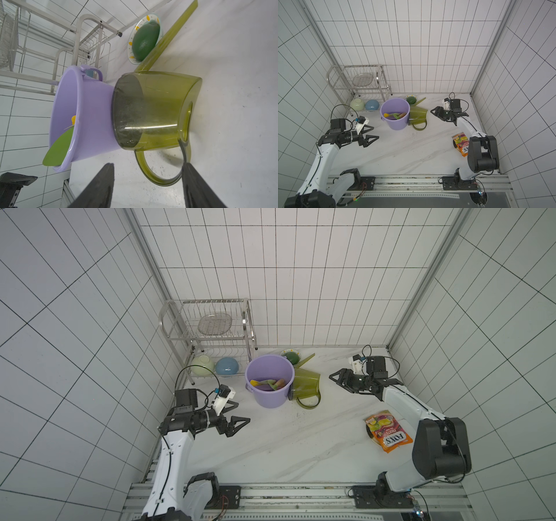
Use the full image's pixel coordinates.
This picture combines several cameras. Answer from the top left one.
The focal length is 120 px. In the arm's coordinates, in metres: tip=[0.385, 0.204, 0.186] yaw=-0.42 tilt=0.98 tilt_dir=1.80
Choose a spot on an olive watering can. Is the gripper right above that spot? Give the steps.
Olive watering can: at (157, 108)
Spot straight below the gripper: (210, 150)
Error right in the picture ≈ -0.051 m
Error up in the picture ≈ 0.065 m
Picture right, in the arm's axes = (cos(yaw), sin(yaw)) = (cos(-0.42), sin(-0.42)) = (0.913, -0.408)
Picture up, in the arm's axes = (-sin(yaw), cos(yaw)) = (0.408, 0.913)
Move = error right × picture right + error up × picture up = -0.051 × (0.913, -0.408) + 0.065 × (0.408, 0.913) = (-0.020, 0.080) m
Goal = tip + move = (0.385, 0.204) + (-0.020, 0.080) = (0.365, 0.284) m
Length of the move = √((-0.020)² + 0.080²) = 0.082 m
Lined up (within 0.02 m)? 0.082 ≥ 0.02, so no
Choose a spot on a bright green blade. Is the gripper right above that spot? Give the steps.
Bright green blade: at (59, 150)
Spot straight below the gripper: (210, 150)
Error right in the picture ≈ -0.237 m
Error up in the picture ≈ -0.003 m
Picture right, in the arm's axes = (cos(yaw), sin(yaw)) = (cos(-0.42), sin(-0.42)) = (0.913, -0.408)
Picture up, in the arm's axes = (-sin(yaw), cos(yaw)) = (0.408, 0.913)
Move = error right × picture right + error up × picture up = -0.237 × (0.913, -0.408) + (-0.003) × (0.408, 0.913) = (-0.218, 0.094) m
Goal = tip + move = (0.385, 0.204) + (-0.218, 0.094) = (0.167, 0.298) m
Length of the move = √((-0.218)² + 0.094²) = 0.237 m
Lined up (within 0.02 m)? 0.237 ≥ 0.02, so no
